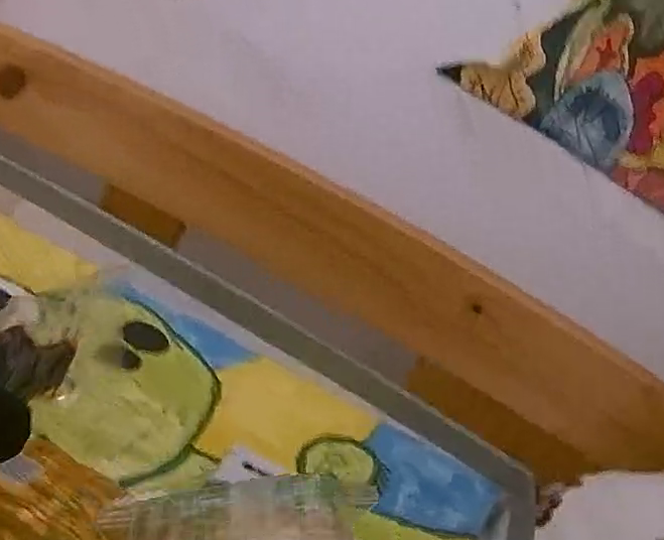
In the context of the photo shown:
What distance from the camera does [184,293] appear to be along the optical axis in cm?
36.6

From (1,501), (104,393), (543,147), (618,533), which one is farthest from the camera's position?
(543,147)

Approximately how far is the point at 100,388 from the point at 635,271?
1.011ft

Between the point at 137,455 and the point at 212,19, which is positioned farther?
the point at 212,19

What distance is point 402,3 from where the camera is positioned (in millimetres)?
430

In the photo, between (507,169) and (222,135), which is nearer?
(222,135)

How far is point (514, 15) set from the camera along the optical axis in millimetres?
423

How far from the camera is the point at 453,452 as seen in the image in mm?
338

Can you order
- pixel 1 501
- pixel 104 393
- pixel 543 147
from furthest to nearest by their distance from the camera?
pixel 543 147
pixel 104 393
pixel 1 501

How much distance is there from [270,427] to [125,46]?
26.7 cm

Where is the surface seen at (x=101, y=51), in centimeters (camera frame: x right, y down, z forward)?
(-14.2, -14.2, 45.0)

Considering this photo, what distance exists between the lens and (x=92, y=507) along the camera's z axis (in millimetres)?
218

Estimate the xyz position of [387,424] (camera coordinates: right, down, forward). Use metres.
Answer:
(0.026, 0.071, 0.343)

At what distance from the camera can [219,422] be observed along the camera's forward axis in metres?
0.308

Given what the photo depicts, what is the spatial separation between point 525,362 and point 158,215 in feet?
0.657

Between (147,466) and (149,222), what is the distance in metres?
0.159

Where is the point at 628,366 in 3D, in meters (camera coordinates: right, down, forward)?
(0.151, 0.044, 0.362)

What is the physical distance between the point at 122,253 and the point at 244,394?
102mm

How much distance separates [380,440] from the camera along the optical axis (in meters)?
0.334

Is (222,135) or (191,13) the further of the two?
(191,13)

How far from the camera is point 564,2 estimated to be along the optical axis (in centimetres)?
41.9

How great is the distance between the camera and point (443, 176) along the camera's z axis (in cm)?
43.4

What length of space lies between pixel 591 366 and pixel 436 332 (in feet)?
0.265
